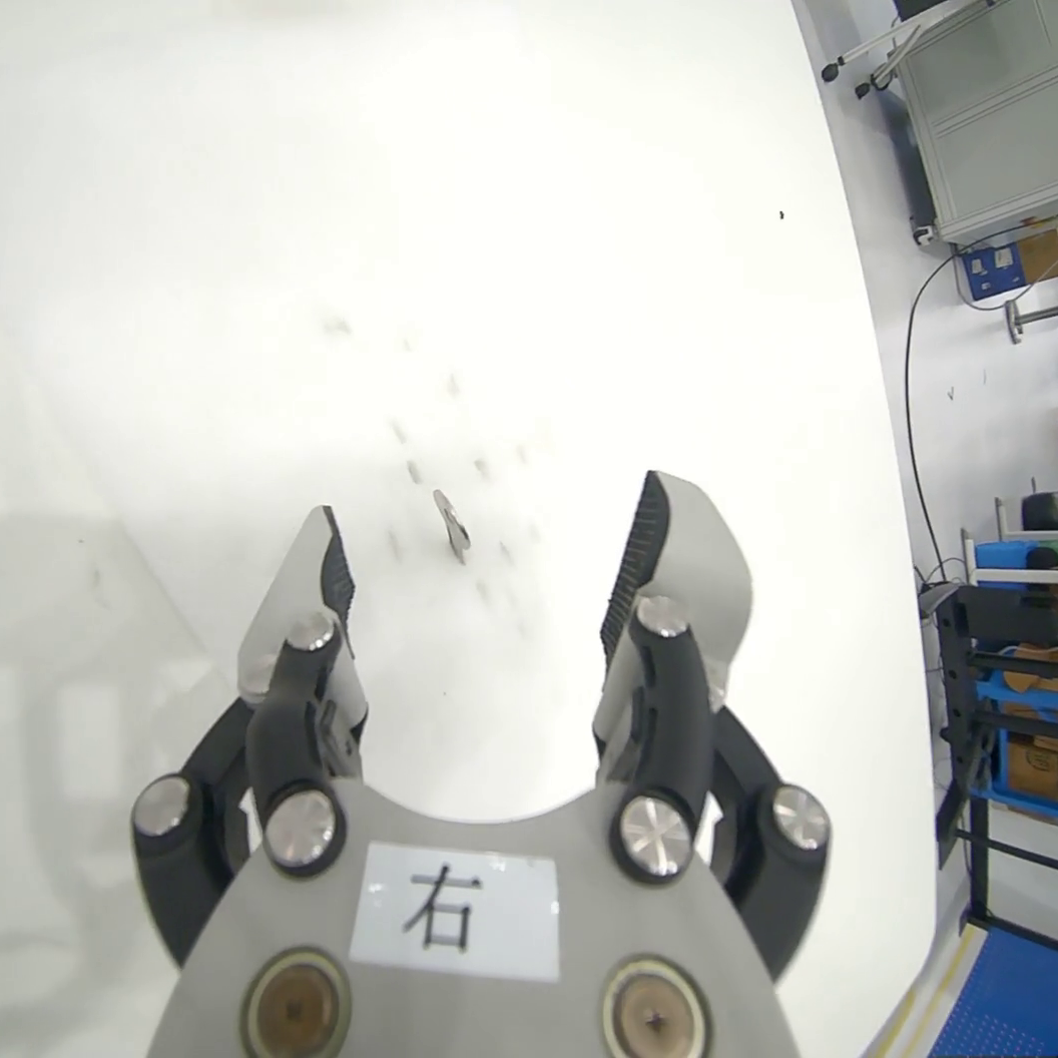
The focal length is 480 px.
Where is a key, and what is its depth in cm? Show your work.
Location: (453, 523)
Endpoints: (441, 491), (465, 557)
Size in the image = √((465 − 441)² + (557 − 491)²) = 70 px
Real size ≈ 2.3 cm
Distance = focal length × real size / size in the image = 480 × 2.3 / 70 = 15.8 cm
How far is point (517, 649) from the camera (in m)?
0.163
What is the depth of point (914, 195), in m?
2.074
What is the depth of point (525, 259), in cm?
17.5
